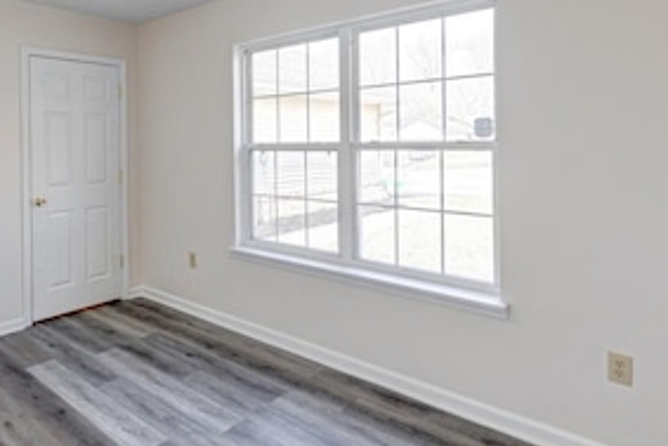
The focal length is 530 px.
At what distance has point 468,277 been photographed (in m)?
2.72

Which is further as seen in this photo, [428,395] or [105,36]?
[105,36]

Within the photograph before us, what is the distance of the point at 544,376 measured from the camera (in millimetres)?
2510

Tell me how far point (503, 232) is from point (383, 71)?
3.42 feet

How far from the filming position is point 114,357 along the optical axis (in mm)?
3163

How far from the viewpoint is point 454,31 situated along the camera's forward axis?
2595 mm

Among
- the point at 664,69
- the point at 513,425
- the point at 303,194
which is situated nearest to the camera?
the point at 664,69

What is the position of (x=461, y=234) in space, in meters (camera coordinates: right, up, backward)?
(0.58, -0.02, -2.71)

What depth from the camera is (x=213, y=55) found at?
3.52 meters

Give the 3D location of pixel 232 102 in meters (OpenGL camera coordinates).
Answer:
(-0.72, 0.84, -3.48)

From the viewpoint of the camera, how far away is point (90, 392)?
2746mm

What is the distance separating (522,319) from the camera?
2.53m

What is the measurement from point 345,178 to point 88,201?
83.9 inches

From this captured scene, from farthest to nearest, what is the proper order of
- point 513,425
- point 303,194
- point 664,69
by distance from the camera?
point 303,194, point 513,425, point 664,69

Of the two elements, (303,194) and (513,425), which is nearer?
(513,425)

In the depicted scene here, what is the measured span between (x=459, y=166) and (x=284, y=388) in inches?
57.2

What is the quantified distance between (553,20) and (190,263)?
2848 mm

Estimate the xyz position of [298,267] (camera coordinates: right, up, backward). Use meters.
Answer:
(-0.25, -0.24, -3.26)

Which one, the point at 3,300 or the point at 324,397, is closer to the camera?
the point at 324,397

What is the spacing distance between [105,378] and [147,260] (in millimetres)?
1479

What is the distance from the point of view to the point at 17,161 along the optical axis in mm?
3373

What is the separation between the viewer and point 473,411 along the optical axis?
2.72 metres

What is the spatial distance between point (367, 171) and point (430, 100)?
55 cm
